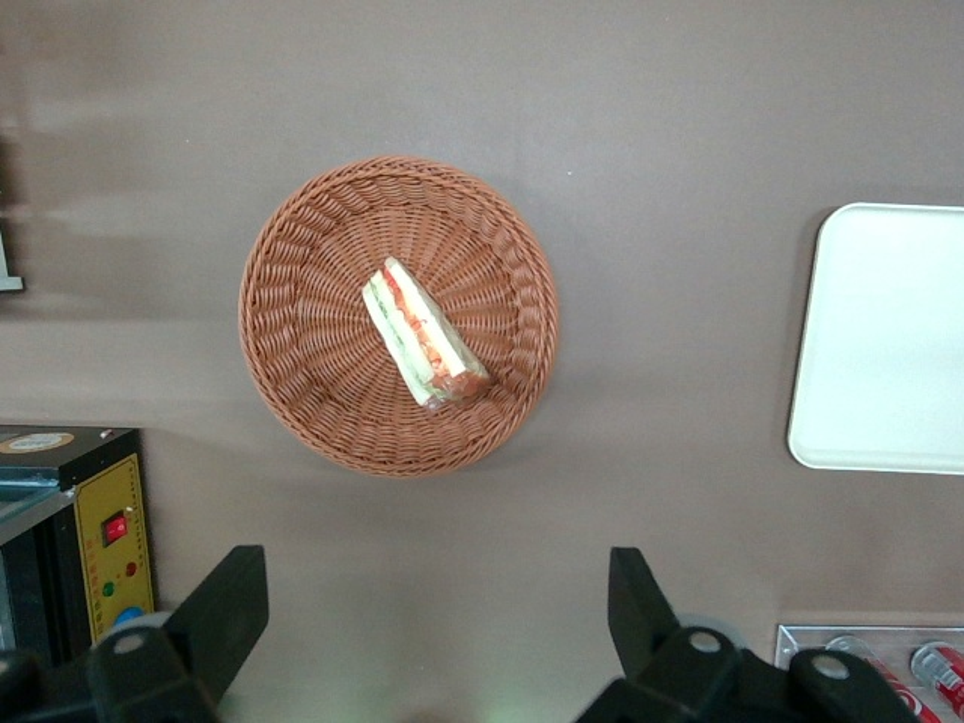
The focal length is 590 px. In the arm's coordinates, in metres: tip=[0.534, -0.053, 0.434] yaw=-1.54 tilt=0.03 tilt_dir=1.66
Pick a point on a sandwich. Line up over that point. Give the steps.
Sandwich: pixel (420, 336)
Where the gripper would land: (484, 351)
Gap right in the image ≈ -0.050 m
Gap up in the image ≈ 0.025 m
Image right, in the arm's axes = (cos(yaw), sin(yaw)) = (cos(-1.54), sin(-1.54)) = (0.031, -1.000)
Image up, in the arm's axes = (-sin(yaw), cos(yaw)) = (1.000, 0.031)
Move = gap right × image right + gap up × image up = -0.050 × (0.031, -1.000) + 0.025 × (1.000, 0.031) = (0.023, 0.051) m
Goal = tip + move = (0.534, -0.053) + (0.023, 0.051) = (0.557, -0.002) m
Length of the move = √(0.023² + 0.051²) = 0.056 m
Lined up before moving (within 0.02 m)? 0.056 ≥ 0.02, so no
